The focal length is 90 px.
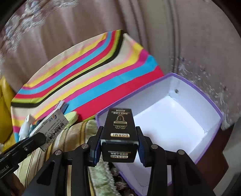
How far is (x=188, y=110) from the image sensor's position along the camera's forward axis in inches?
10.89

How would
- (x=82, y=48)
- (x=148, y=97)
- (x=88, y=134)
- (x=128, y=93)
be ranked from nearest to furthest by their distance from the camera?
(x=88, y=134), (x=128, y=93), (x=148, y=97), (x=82, y=48)

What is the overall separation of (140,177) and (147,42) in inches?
32.11

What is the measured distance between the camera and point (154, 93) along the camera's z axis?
305 millimetres

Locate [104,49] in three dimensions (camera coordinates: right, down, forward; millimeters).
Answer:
(-95, -362, 529)

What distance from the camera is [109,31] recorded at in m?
0.510

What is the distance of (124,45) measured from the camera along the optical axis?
1.314ft

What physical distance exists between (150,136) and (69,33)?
0.789m

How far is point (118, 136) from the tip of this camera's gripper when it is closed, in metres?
0.040

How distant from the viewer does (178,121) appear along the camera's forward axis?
276mm

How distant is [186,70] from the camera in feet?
2.294

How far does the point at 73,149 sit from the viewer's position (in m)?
0.141

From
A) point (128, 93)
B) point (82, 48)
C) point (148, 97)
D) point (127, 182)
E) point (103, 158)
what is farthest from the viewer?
point (82, 48)

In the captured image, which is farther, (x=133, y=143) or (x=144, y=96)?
(x=144, y=96)

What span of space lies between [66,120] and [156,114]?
0.944 ft

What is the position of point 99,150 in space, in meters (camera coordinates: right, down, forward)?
(-0.019, 0.045, 0.082)

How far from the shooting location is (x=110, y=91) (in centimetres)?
30.1

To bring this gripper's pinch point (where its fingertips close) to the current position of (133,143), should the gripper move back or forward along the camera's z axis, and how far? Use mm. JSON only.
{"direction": "back", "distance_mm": 47}

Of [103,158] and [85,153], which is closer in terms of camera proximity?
[85,153]

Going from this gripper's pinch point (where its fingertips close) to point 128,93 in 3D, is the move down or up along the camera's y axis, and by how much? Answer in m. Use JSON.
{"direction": "up", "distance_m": 0.071}

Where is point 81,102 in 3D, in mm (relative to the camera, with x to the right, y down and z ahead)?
(-130, -5, 304)

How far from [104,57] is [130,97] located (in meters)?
0.376

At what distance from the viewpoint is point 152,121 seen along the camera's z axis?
305mm

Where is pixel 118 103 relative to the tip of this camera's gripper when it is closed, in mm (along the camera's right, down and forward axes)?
(-2, -38, 131)

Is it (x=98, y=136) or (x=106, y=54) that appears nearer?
(x=98, y=136)

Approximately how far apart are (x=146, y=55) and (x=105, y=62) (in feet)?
0.778

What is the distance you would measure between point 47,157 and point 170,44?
1.103 meters
